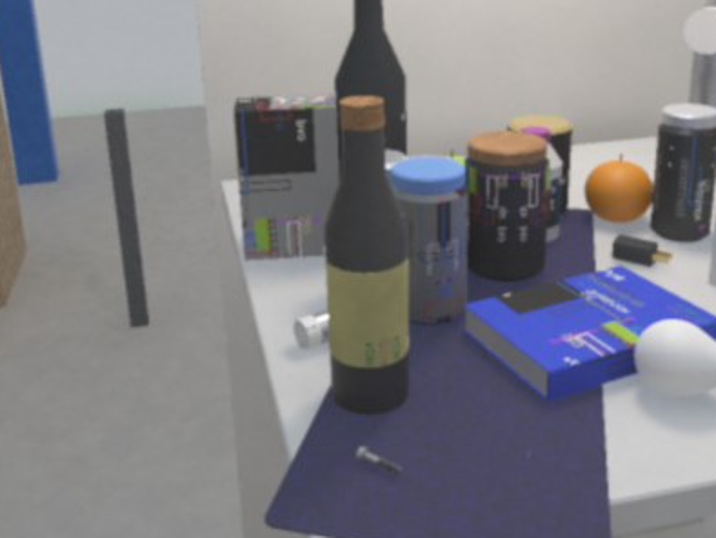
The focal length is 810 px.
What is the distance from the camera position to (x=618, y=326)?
0.675m

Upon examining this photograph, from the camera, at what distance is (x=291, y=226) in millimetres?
865

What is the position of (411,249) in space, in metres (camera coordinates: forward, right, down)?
(0.703, 0.046, -0.018)

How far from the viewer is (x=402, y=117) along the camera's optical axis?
2.739 ft

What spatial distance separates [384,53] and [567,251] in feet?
0.945

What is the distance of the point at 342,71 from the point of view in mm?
816

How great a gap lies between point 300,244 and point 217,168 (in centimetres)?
33.5

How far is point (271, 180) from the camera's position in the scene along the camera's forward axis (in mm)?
841

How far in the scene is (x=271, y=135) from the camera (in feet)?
2.691

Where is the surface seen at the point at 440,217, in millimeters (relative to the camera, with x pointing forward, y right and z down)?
(687, 70, -45)

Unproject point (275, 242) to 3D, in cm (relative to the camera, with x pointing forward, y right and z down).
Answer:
(87.1, -9.0, -3.0)

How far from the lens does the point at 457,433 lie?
1.955ft

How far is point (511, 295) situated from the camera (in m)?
0.729

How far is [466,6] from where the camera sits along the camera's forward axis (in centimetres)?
114.2
